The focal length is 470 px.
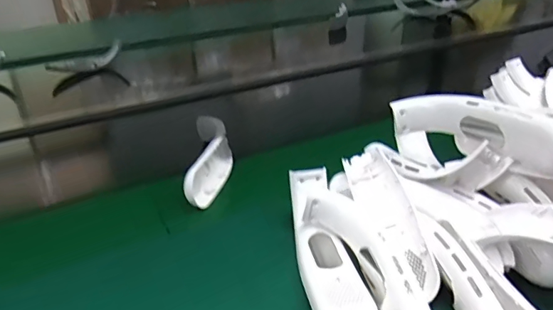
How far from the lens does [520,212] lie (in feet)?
1.45

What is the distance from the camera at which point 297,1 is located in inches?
81.98

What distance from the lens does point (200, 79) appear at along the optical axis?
7.061ft

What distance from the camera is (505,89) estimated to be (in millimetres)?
599

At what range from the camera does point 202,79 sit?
217.8 cm

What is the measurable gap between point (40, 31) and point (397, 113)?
1.48 metres

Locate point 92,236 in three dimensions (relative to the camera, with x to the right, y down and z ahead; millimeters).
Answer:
(-225, 100, 568)

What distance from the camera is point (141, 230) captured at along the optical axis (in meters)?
0.56

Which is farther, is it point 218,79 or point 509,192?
point 218,79

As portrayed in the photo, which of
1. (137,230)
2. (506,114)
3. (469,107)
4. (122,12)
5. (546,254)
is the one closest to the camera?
(546,254)

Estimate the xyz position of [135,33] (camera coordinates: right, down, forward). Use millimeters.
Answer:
(-525, -452, 1730)

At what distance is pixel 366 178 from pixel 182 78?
66.85 inches

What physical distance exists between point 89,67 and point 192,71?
3.255ft

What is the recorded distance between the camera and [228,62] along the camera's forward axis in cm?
205.8

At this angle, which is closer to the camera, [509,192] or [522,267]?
[522,267]

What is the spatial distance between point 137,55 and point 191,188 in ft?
4.70

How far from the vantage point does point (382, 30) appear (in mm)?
1904

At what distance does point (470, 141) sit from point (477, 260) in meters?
0.17

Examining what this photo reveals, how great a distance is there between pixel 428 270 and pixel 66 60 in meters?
0.96

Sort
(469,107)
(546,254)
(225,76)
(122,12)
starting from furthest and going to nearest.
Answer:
(225,76) → (122,12) → (469,107) → (546,254)

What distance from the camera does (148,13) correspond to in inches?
70.32

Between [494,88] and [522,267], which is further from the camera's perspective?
[494,88]

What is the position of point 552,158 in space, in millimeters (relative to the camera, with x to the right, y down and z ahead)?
(241, 3, 407)
